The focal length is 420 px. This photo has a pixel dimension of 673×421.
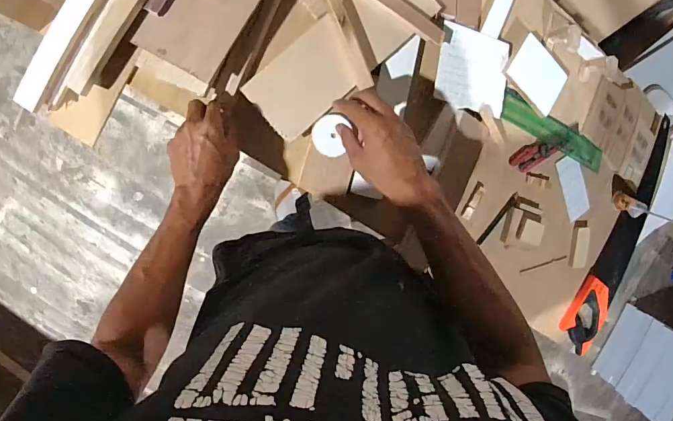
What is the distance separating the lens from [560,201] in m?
0.687

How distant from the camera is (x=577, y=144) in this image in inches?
26.39

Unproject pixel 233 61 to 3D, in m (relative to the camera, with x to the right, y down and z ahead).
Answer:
(-0.143, -0.213, 0.553)

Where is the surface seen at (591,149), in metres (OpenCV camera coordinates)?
(0.496, -0.099, 0.679)

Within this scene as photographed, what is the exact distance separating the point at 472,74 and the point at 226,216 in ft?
3.532

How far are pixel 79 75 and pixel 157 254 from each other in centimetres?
28.6

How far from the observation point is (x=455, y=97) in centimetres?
59.9

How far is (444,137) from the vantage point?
606 millimetres

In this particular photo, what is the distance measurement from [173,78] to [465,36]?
443mm

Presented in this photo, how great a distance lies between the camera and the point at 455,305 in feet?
1.281

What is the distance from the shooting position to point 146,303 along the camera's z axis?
0.390 m

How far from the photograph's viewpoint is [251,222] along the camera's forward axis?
144.9 cm

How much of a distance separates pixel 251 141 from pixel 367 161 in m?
0.188

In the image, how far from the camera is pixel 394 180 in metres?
0.449

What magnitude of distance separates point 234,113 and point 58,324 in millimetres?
1432

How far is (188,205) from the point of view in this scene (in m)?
0.458

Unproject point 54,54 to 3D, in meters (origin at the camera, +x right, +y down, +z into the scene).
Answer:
(-0.383, -0.214, 0.443)

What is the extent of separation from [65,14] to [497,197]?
72.6 centimetres
